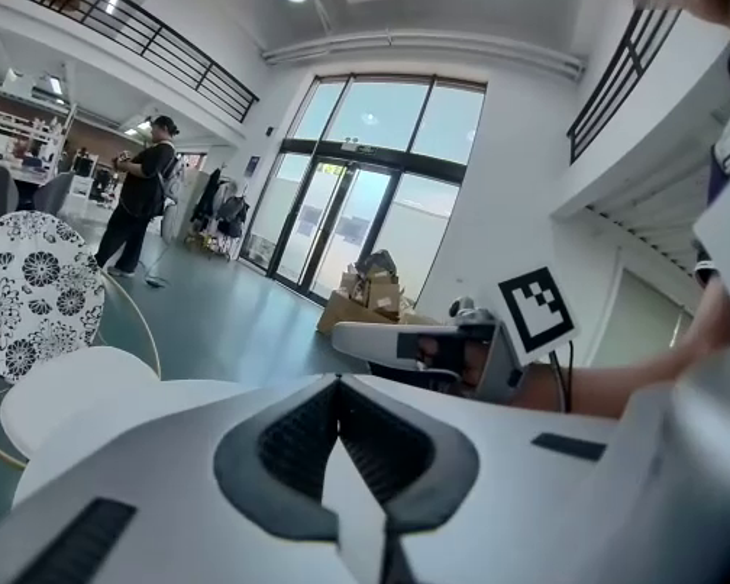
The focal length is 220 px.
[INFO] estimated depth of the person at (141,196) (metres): 1.083
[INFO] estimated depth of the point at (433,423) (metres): 0.071
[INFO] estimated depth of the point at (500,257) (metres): 2.423
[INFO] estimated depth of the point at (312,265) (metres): 3.348
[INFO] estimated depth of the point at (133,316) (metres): 1.037
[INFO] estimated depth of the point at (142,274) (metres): 1.529
